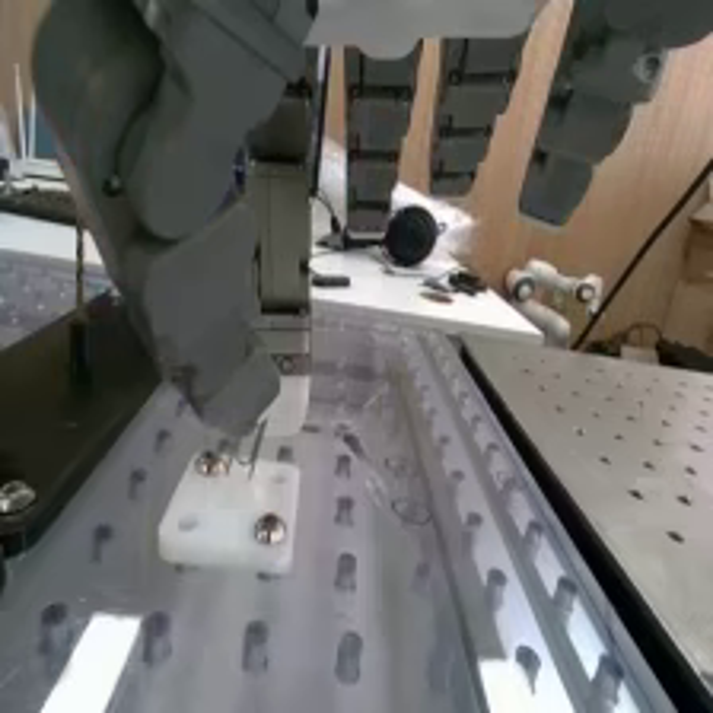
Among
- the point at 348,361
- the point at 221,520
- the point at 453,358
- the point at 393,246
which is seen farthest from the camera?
the point at 393,246

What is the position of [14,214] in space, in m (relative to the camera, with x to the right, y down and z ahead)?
(-0.610, -0.186, 0.761)

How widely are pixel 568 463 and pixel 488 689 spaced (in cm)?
12.8

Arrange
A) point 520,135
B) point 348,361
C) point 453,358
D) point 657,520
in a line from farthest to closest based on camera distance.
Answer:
point 520,135 > point 453,358 > point 348,361 > point 657,520

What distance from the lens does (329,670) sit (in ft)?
0.353

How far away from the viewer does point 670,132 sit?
251.5cm

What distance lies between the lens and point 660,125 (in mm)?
2505

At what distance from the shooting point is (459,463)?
198 millimetres

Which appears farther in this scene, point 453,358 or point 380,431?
point 453,358

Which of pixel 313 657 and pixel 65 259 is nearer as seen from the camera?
pixel 313 657

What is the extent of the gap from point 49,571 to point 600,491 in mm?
209

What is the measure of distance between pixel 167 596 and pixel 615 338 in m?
3.150

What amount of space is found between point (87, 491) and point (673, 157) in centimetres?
322.0

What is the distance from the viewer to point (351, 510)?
0.158 meters

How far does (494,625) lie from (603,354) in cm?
290.9

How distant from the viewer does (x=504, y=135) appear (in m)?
2.334

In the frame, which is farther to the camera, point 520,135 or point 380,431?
point 520,135

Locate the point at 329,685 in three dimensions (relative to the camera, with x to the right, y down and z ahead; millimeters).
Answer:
(-8, 60, 104)

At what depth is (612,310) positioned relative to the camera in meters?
2.756

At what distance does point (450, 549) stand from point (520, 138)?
2.525m

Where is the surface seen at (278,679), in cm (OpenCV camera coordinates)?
(-2.0, 5.8, 10.3)

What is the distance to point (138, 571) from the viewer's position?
12.1 cm

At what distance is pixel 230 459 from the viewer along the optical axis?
0.155m
